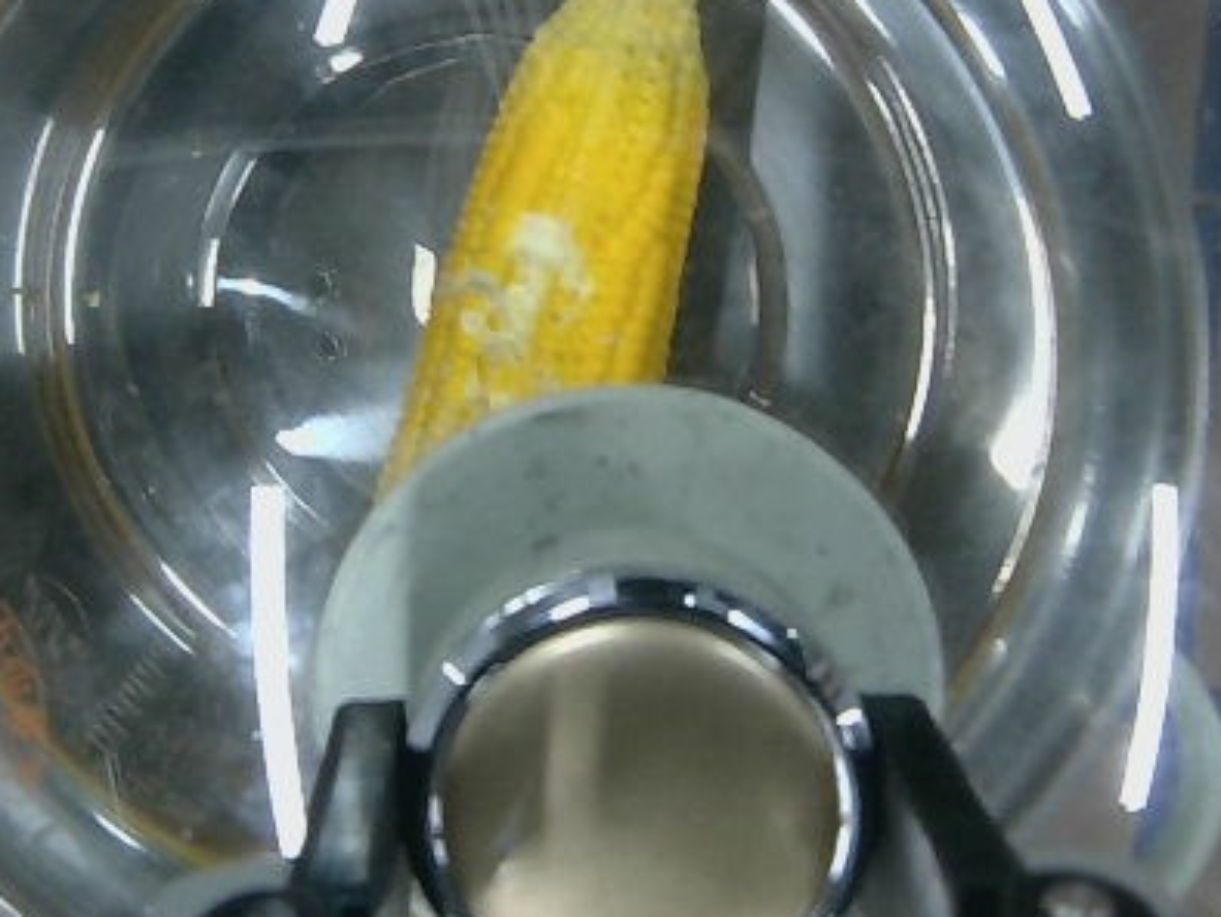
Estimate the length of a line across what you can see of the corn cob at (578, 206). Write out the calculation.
Actual size ≈ 4.3 cm
Edge pixels: (475, 178), (687, 237)
Size in the image = sqrt((687 - 475)^2 + (237 - 178)^2) = 220 px
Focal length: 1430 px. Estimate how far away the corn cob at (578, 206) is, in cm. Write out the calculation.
Depth = focal length * actual size / size in the image = 1430 * 4.3 / 220 = 27.9 cm
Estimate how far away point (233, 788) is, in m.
0.248
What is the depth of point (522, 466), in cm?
15.4
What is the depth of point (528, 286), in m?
0.275
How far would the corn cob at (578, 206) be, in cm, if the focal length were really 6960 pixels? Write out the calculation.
Depth = focal length * actual size / size in the image = 6960 * 4.3 / 220 = 136.0 cm
